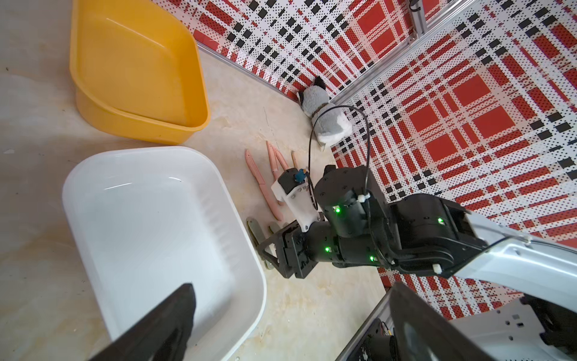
How far to the left or right of where the gripper is pointing is the white storage box @ x=159, y=232? Answer in m.

left 0.180m

What's the approach-axis offset to the white storage box @ x=159, y=232 from the fingertips? Answer in m.

0.153m

